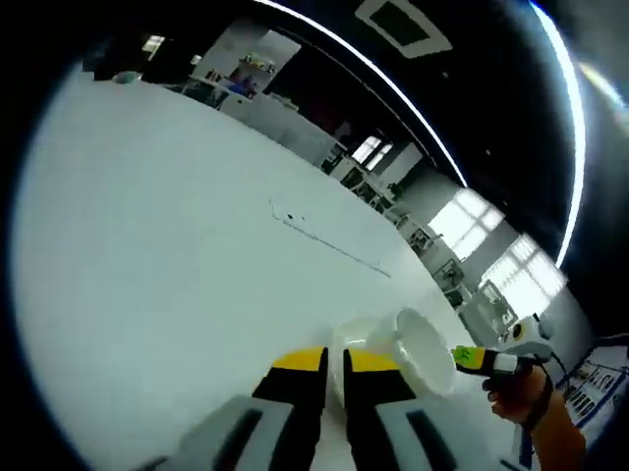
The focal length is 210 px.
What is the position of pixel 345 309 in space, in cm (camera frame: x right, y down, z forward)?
(2.1, 7.1, 24.8)

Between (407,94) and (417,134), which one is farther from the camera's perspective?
(417,134)

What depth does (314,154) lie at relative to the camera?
92.7cm

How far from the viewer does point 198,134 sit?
32.0 cm

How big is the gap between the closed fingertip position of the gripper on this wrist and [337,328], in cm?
9.2

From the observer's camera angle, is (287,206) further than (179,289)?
Yes

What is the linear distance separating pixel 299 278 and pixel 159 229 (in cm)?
16.0

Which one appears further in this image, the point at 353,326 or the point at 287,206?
the point at 287,206

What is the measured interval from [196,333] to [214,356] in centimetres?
2.0

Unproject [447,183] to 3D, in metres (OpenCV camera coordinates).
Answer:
(3.049, -1.738, 4.463)

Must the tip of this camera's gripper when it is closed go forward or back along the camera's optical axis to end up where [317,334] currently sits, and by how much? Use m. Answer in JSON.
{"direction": "forward", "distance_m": 0.064}

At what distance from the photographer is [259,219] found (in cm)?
26.6

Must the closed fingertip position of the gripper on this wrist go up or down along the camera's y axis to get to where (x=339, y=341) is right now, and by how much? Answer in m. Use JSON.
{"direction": "down", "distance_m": 0.038}

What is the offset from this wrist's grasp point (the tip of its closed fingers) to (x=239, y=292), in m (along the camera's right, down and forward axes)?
(-0.073, -0.016, 0.039)

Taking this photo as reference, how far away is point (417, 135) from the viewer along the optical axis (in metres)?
3.993

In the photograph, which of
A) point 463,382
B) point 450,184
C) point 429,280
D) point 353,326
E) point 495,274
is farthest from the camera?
point 450,184

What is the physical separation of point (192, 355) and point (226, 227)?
14.6cm

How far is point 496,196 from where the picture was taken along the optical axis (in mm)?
3268

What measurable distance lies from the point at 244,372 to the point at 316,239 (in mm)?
245

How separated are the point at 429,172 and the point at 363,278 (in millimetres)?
5715

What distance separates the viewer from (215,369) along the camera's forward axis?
0.104m

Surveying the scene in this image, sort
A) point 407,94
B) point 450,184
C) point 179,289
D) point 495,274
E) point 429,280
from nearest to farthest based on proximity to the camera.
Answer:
1. point 179,289
2. point 429,280
3. point 407,94
4. point 495,274
5. point 450,184

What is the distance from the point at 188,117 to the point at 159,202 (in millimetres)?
399

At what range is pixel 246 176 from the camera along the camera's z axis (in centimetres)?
33.0

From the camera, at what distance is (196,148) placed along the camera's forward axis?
277 mm

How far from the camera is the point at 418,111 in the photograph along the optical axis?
296.9cm

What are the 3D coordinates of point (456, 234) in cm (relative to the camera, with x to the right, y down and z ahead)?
(295.3, -41.5, 411.4)
